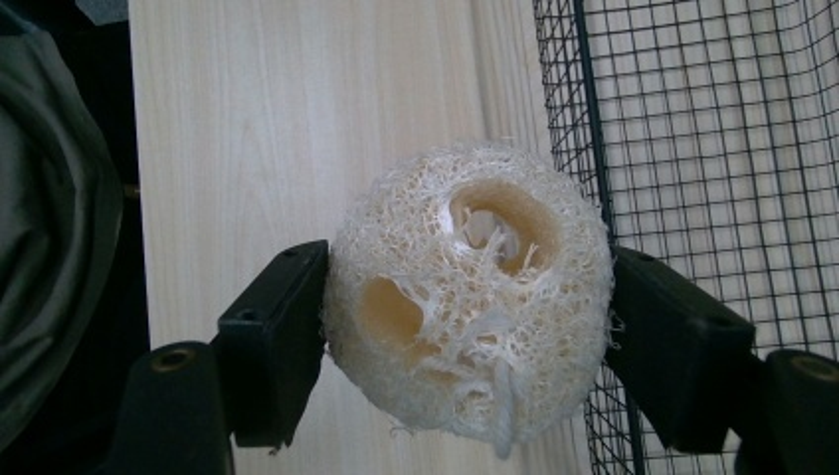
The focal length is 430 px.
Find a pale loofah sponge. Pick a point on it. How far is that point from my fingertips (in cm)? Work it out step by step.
Where the fingertips would meet: at (452, 262), depth ≈ 11.2 cm
Pale loofah sponge: at (469, 285), depth ≈ 7.9 cm
Forward = object depth - fingertip depth = 7.9 - 11.2 = -3.3 cm
Right of the fingertips ≈ 0.1 cm
Down from the fingertips ≈ 0.2 cm
Total distance = sqrt(forward^2 + right^2 + down^2) = sqrt((-3.3)^2 + 0.1^2 + 0.2^2) = 3.3 cm
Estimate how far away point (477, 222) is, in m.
0.09
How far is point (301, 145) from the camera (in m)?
0.25
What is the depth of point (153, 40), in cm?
26.6
